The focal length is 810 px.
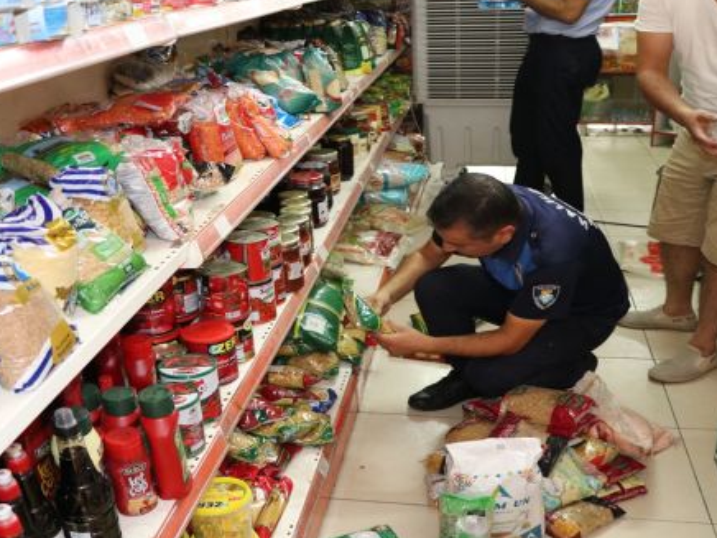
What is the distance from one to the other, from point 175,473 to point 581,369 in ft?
6.22

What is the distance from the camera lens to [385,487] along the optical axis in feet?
9.16

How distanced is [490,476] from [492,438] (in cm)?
31

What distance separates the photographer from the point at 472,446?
2466 mm

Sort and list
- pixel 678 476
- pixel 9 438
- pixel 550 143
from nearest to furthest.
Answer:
pixel 9 438 → pixel 678 476 → pixel 550 143

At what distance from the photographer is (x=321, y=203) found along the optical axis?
3045 millimetres

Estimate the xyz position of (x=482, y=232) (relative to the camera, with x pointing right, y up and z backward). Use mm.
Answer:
(374, 110, -2480)

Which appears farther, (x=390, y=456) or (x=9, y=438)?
(x=390, y=456)

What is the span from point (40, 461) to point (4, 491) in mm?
225

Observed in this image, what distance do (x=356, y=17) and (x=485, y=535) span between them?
300cm

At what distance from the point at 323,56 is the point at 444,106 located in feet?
6.22

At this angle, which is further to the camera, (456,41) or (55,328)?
(456,41)

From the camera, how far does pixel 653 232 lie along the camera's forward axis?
142 inches

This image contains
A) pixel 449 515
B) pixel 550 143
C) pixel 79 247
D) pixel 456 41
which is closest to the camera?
pixel 79 247

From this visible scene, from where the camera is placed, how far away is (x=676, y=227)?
3.52 meters

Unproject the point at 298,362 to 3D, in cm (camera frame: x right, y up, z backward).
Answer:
(-21, -33, -280)

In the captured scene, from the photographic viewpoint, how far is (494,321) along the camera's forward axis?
3.25 m

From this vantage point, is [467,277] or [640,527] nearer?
[640,527]

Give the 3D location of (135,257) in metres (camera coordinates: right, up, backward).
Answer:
(-0.42, 0.02, -1.50)

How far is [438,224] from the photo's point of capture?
252 centimetres

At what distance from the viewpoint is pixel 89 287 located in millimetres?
1366

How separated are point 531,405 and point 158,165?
1643 millimetres

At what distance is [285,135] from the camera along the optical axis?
248cm
